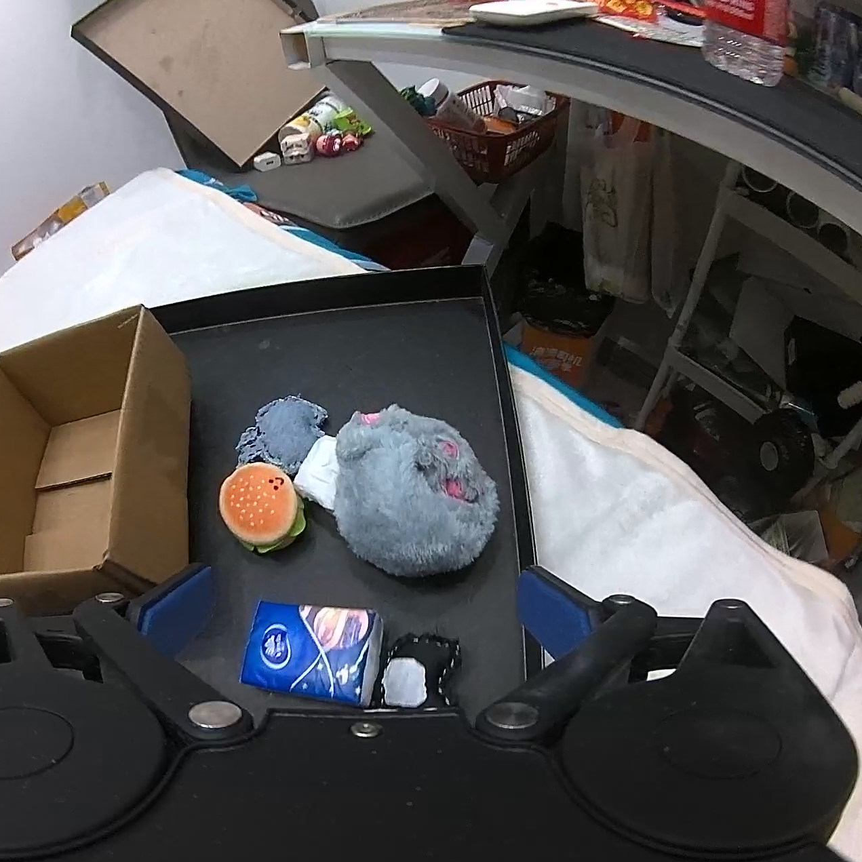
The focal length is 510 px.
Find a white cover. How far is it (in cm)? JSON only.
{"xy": [621, 515], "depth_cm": 28.4}
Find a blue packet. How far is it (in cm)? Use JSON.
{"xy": [323, 653], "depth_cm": 25.2}
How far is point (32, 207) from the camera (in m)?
1.263
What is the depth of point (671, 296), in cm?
54.7
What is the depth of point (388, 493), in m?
0.253
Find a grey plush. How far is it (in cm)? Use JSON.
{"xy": [418, 503], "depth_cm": 25.0}
